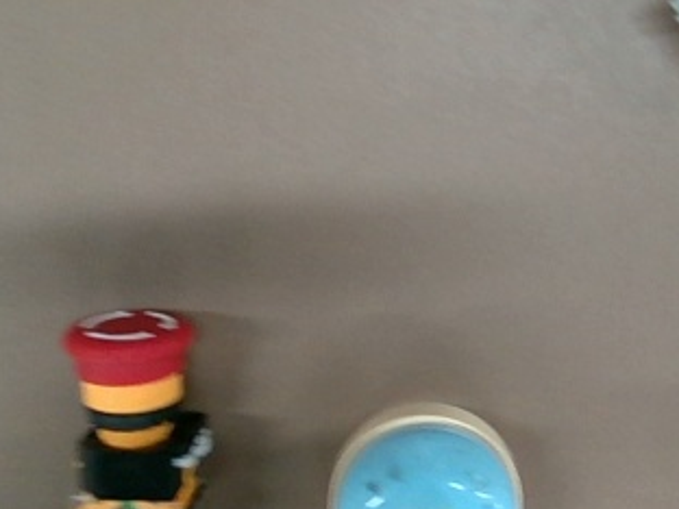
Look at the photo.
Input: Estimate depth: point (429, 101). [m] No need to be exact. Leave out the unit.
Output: 0.27
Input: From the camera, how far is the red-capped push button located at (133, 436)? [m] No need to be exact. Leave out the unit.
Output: 0.27
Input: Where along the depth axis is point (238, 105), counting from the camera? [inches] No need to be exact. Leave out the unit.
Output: 11
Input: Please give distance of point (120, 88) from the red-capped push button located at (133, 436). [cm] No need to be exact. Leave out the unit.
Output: 11
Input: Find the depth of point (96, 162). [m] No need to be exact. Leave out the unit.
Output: 0.28
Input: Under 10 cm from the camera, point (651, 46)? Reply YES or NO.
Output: NO
